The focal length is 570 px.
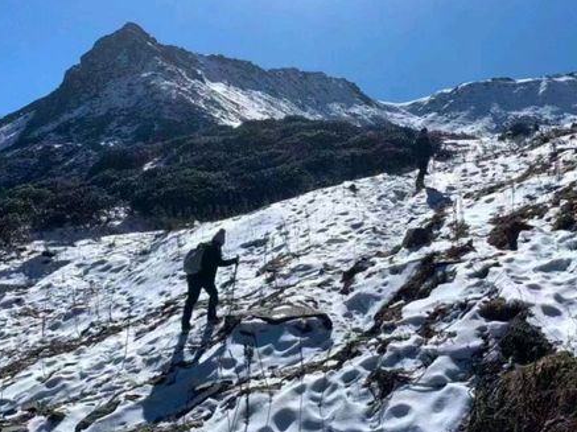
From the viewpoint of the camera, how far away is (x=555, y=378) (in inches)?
188

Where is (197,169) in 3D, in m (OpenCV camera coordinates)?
(-4.70, -2.38, 29.90)

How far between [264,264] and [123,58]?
228ft

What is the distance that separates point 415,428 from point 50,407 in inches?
210

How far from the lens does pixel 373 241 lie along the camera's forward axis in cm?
1342

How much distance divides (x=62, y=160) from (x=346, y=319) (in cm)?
4146

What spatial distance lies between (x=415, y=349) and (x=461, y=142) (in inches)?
1096

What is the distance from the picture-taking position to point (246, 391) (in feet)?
22.1

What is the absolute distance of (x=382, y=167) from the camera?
26453 mm

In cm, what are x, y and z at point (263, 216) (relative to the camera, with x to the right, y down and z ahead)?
(-79, 0, 1838)

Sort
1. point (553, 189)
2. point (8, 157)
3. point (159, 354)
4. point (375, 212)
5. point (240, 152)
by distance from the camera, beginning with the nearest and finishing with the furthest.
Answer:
point (159, 354), point (553, 189), point (375, 212), point (240, 152), point (8, 157)

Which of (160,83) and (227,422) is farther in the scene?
(160,83)

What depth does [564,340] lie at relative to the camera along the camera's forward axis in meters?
5.69

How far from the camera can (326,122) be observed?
4151 cm

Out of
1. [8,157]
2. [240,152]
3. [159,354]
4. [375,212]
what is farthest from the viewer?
[8,157]

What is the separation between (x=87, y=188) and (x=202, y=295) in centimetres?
1693

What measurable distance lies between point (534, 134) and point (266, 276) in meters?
23.9

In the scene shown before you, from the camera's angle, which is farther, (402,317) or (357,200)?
(357,200)

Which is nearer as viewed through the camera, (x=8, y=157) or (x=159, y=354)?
(x=159, y=354)

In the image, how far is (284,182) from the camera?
86.0 ft

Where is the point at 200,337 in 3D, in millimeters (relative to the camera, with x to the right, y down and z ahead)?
(-1437, 1980, 9350)

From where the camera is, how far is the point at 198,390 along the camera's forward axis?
7.39m

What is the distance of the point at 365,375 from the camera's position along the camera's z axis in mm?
6594
